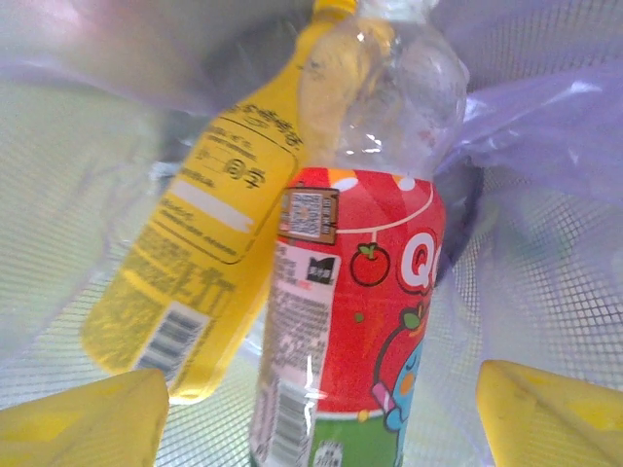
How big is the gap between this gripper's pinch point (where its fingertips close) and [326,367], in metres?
0.028

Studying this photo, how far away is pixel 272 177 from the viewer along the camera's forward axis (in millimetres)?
152

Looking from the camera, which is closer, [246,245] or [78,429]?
[78,429]

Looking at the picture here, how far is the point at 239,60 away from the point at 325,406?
21.8cm

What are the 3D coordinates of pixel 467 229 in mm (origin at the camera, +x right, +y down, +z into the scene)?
(102, -3, 251)

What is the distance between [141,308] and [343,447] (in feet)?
0.297

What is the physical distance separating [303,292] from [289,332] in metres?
0.015

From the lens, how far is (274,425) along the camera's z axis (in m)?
0.128

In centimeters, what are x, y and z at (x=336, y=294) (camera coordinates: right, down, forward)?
(0.7, 1.9, 11.9)

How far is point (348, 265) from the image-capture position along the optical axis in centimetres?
11.8

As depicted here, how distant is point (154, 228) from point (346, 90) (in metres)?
0.094

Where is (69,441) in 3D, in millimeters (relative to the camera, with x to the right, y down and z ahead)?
(-40, 34, 61)

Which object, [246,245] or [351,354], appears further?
[246,245]

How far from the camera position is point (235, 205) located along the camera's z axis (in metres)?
0.150

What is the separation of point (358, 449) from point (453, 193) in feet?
0.576

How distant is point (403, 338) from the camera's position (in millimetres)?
124

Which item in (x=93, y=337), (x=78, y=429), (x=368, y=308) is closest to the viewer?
(x=78, y=429)

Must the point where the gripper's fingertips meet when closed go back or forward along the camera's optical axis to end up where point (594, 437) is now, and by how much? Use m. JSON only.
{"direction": "back", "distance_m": 0.035}

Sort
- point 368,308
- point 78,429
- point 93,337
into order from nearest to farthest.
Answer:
point 78,429 → point 368,308 → point 93,337

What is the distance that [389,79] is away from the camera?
0.434ft

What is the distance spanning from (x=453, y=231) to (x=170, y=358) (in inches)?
7.50

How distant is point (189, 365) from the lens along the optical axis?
152mm

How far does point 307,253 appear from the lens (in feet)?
0.402

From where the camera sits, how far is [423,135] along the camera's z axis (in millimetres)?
131

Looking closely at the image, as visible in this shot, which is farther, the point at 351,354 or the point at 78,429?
the point at 351,354

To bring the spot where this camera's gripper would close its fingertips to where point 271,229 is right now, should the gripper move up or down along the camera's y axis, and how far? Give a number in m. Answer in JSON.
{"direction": "up", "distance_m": 0.039}

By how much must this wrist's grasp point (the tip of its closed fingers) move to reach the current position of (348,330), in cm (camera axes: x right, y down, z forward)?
(0.9, -0.6, 2.6)
